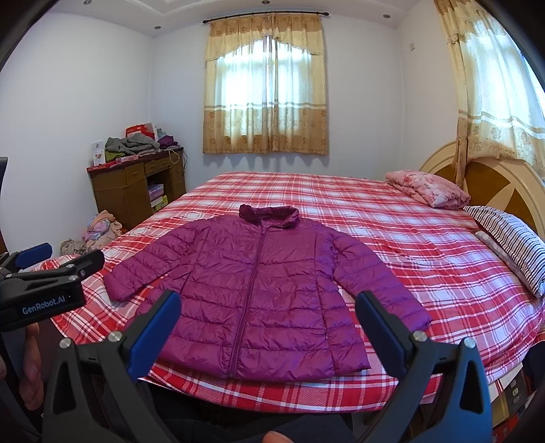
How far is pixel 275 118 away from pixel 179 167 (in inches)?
50.86

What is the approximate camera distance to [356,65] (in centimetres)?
155.0

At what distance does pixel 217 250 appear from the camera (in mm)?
487

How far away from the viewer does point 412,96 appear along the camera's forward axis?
140.5 centimetres

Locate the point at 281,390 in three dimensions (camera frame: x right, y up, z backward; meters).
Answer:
(0.023, -0.227, -0.236)

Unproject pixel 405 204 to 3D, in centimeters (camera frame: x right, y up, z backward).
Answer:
(75.4, 14.9, -93.8)

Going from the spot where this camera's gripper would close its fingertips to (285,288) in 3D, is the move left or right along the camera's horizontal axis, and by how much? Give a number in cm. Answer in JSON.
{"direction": "right", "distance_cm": 3.5}

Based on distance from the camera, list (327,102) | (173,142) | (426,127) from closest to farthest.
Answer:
(426,127)
(327,102)
(173,142)

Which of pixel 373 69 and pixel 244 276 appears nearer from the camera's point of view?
pixel 244 276

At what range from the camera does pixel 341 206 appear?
2.903ft

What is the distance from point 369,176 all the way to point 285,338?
224.7 centimetres

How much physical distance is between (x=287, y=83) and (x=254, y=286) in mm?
2259

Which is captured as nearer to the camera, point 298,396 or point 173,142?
point 298,396

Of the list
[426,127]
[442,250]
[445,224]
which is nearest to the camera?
[442,250]

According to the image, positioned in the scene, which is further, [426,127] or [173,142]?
[173,142]

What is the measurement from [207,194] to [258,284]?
814 mm

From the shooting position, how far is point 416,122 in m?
1.461

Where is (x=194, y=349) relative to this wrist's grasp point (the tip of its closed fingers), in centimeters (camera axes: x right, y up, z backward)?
(-10.7, -13.7, -13.3)

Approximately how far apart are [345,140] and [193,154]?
1823 mm

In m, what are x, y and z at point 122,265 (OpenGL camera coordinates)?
(-0.365, -0.083, -0.433)

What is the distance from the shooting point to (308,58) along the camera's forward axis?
5.370 feet

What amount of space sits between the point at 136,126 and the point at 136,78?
0.764 metres

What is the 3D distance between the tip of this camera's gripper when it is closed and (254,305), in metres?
0.237

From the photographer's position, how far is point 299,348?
0.266 m

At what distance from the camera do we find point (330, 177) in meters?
1.456

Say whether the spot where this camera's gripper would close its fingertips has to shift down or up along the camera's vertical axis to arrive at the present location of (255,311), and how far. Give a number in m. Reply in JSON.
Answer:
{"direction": "down", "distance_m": 0.097}

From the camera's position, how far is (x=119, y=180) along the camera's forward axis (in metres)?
1.458
